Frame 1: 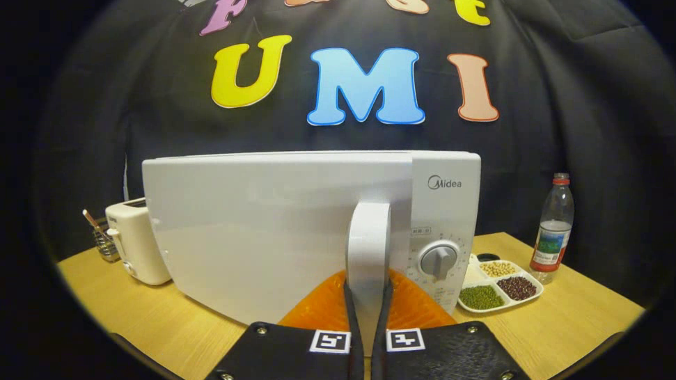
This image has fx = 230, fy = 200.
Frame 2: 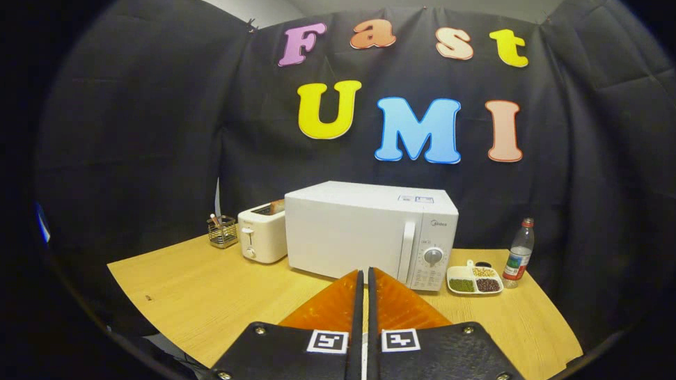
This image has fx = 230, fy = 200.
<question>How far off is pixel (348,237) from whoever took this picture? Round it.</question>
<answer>0.49 metres.</answer>
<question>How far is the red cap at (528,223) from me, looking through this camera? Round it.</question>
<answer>0.38 metres.</answer>
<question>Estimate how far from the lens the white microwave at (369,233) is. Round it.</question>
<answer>0.47 metres.</answer>
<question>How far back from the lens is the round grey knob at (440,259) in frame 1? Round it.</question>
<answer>0.18 metres.</answer>
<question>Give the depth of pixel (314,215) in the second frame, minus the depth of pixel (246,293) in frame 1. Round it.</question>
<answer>0.33 metres.</answer>
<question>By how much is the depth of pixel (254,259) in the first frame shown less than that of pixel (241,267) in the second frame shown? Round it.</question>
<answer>0.42 metres.</answer>
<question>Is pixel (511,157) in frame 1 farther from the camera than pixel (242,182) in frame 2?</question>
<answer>No.</answer>
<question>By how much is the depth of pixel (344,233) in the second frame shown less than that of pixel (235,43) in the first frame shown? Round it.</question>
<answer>0.14 metres.</answer>
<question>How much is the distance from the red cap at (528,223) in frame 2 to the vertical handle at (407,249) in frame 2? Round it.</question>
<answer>0.30 metres.</answer>
